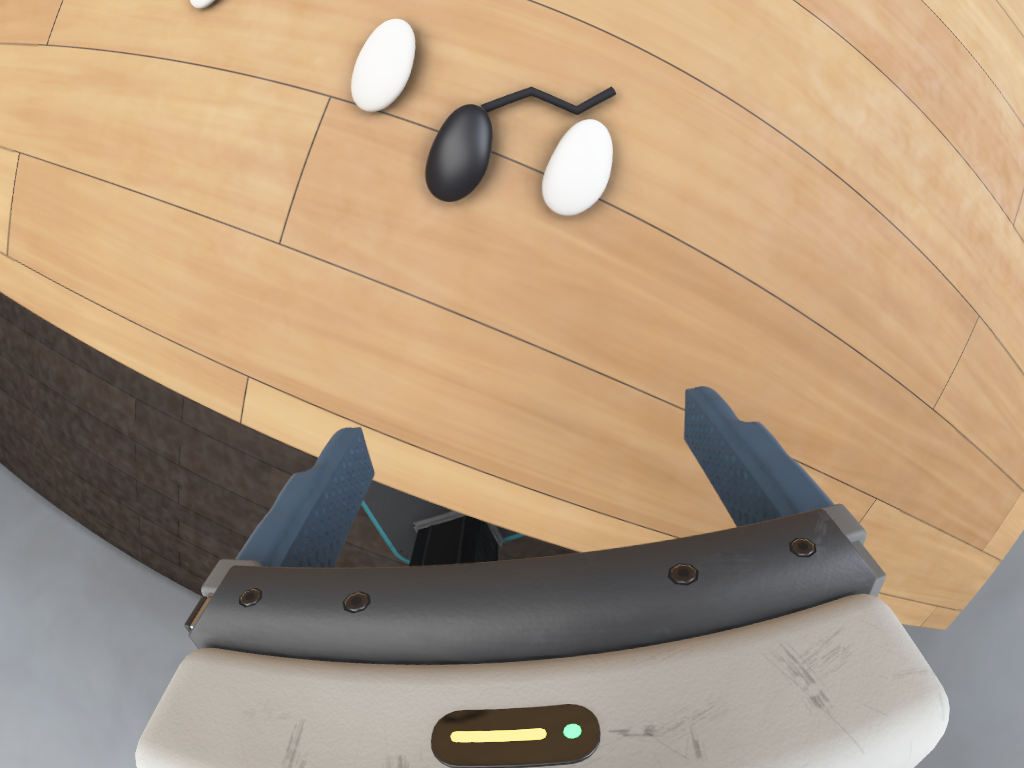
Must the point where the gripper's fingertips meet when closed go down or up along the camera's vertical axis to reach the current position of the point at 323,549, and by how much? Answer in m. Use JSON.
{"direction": "down", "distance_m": 0.028}

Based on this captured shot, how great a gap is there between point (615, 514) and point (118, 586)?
2.046 m

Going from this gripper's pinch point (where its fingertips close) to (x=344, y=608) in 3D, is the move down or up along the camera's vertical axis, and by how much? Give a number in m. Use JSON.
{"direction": "down", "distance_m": 0.018}

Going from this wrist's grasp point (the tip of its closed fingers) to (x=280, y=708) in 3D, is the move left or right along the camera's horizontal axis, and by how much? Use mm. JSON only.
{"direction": "left", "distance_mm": 34}

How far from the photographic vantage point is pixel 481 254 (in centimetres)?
39.8

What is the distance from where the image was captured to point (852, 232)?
38.1cm

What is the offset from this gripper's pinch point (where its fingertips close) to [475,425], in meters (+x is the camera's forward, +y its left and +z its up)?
(0.295, 0.039, -0.022)

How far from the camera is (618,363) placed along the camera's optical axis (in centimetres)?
43.4

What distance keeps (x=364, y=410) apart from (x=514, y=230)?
0.220 m

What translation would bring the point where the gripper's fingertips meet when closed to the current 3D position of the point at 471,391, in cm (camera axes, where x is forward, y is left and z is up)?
(28.2, 4.2, 1.0)

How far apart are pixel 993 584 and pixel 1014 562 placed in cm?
12.3

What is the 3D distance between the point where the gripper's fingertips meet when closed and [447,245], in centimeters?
27.5

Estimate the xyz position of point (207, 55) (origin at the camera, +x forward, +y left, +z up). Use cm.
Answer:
(31.9, 28.8, 31.0)

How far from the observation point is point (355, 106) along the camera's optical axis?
34.9cm

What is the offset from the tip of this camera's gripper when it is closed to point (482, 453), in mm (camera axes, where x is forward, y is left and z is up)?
(306, 33, -51)

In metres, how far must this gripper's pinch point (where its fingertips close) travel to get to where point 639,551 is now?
0.093

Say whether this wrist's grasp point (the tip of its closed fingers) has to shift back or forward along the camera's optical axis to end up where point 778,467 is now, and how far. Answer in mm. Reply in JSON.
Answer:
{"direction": "back", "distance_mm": 58}

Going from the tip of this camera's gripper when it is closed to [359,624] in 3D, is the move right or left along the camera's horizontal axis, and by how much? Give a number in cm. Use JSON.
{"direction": "left", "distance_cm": 2.7}

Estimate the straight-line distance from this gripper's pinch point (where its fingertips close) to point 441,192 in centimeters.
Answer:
27.2

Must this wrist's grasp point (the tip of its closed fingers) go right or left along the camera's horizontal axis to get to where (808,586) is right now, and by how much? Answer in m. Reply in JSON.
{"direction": "right", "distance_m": 0.039}
